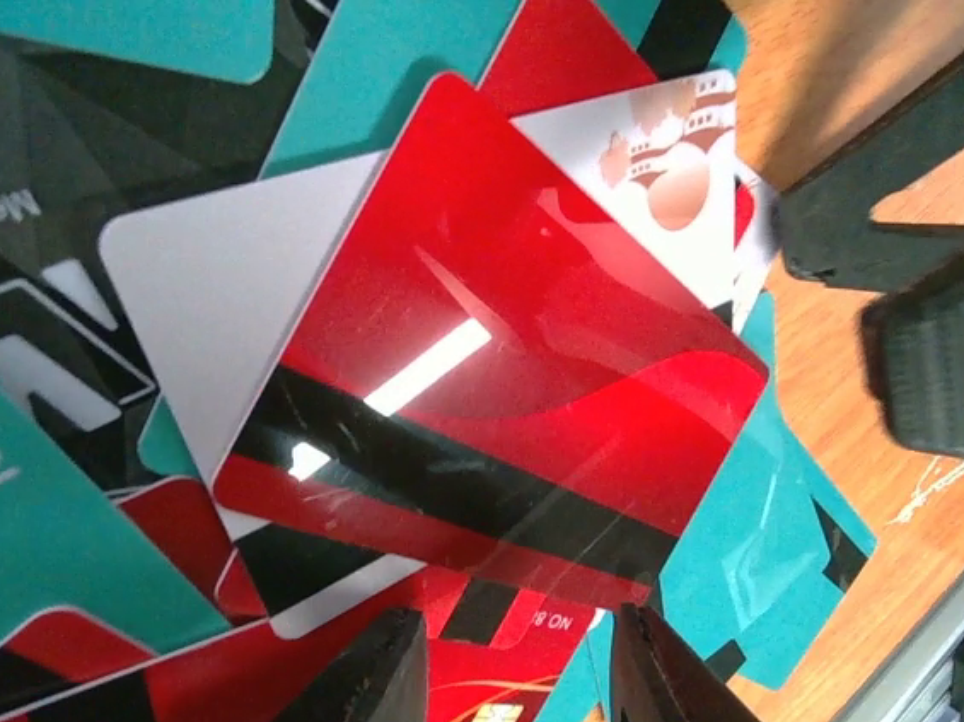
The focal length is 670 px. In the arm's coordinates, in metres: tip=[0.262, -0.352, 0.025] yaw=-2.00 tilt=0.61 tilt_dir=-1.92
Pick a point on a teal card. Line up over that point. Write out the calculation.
Teal card: pixel (217, 41)
Spot straight below the gripper: (476, 597)
Gap right in the image ≈ -0.027 m
Gap up in the image ≈ 0.075 m
Image right, in the arm's axes = (cos(yaw), sin(yaw)) = (cos(-2.00), sin(-2.00)) = (-0.416, -0.909)
Image up, in the arm's axes = (-sin(yaw), cos(yaw)) = (0.909, -0.416)
Move = gap right × image right + gap up × image up = -0.027 × (-0.416, -0.909) + 0.075 × (0.909, -0.416) = (0.079, -0.007) m
Goal = tip + move = (0.262, -0.352) + (0.079, -0.007) = (0.341, -0.359) m
Length of the move = √(0.079² + (-0.007)²) = 0.079 m
Lined up to begin with (within 0.02 m)? 0.079 ≥ 0.02, so no
